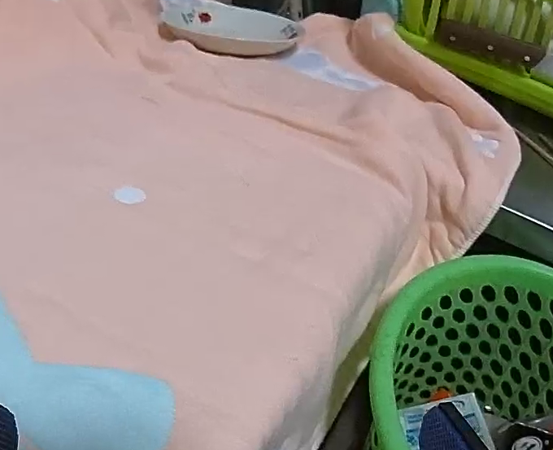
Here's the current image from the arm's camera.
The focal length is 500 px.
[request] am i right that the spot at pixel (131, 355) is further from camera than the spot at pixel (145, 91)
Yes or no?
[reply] no
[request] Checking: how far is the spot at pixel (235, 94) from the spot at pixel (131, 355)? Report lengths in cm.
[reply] 29.2 centimeters
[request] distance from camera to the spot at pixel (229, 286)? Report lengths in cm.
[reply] 26.1 centimeters
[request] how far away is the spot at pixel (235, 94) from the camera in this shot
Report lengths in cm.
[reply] 44.6 centimeters
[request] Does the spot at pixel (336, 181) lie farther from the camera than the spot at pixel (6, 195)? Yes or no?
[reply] yes
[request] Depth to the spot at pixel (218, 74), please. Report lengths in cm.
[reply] 48.1 centimeters
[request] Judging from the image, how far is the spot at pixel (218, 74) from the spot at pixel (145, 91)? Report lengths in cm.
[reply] 7.8 centimeters
